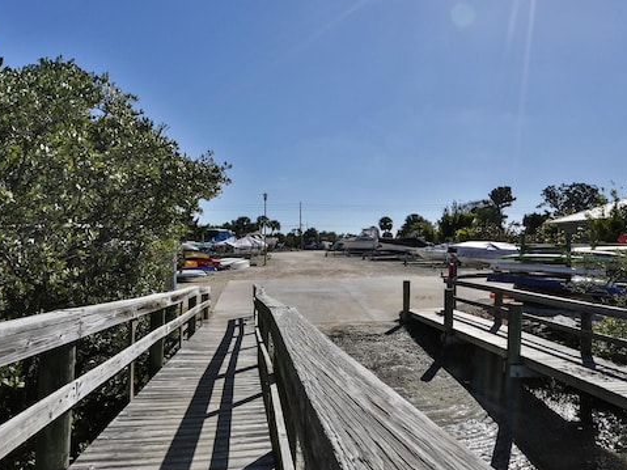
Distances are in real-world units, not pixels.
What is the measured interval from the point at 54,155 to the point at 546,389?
722cm

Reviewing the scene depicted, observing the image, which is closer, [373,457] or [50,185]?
[373,457]

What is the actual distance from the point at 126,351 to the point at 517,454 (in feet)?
14.2

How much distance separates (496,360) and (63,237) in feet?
22.4

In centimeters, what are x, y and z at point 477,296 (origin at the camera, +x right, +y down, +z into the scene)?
(529, 199, 1430)

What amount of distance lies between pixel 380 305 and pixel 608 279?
6.09 m

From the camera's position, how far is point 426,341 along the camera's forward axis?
9252 millimetres

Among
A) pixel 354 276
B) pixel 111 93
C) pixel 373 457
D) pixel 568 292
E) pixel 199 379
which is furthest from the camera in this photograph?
pixel 354 276

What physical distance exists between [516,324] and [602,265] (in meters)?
3.04

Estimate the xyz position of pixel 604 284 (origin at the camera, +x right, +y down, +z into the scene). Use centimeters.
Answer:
(537, 92, 804)

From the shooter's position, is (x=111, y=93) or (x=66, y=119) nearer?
(x=66, y=119)

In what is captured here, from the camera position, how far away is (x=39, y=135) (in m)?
4.59

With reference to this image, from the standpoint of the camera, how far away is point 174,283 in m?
9.25

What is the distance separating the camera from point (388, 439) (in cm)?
91

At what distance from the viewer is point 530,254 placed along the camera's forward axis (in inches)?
567

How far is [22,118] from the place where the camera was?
447 cm

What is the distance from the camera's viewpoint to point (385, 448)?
2.84 ft

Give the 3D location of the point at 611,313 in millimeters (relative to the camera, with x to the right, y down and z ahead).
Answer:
(3411, 899, 4968)

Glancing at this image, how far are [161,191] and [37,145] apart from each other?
7.25ft

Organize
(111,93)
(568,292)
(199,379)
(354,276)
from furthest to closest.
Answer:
(354,276) > (568,292) > (111,93) > (199,379)

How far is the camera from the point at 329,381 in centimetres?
132

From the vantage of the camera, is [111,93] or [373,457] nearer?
[373,457]

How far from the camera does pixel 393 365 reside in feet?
25.8
